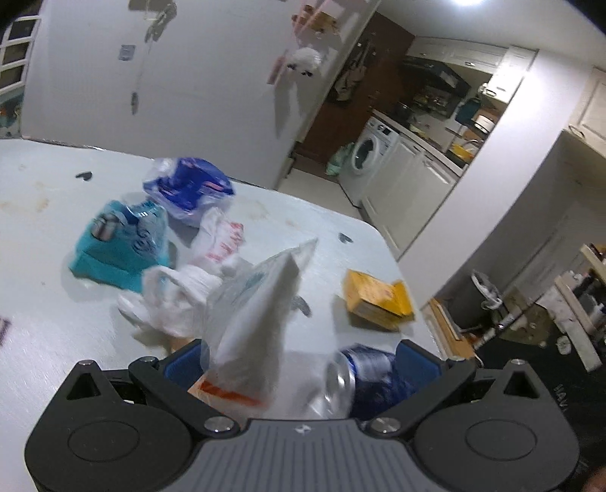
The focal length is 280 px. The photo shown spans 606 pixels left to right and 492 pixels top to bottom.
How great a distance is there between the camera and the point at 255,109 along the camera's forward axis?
0.801 m

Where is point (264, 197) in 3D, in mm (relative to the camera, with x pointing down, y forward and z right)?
(-129, 448, -61)

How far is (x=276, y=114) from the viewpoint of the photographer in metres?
0.825

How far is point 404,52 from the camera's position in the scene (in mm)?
2189

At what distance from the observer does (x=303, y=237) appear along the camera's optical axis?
415mm

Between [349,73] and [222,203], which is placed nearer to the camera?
[222,203]

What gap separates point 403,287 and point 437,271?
4.428ft

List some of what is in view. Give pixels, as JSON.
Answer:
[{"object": "clear plastic bag", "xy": [254, 314]}]

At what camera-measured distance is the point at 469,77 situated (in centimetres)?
163.7

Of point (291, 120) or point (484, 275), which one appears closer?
point (291, 120)

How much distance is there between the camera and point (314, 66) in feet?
2.202

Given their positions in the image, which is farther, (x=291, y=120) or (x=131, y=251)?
(x=291, y=120)

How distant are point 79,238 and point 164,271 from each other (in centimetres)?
12.0

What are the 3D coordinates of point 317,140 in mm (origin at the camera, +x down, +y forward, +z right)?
(-1516, 2893, 169)

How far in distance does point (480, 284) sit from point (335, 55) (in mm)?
1314

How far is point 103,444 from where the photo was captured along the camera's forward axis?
44 millimetres

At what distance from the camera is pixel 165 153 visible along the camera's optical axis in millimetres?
844

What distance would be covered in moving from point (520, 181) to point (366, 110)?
2.147 meters
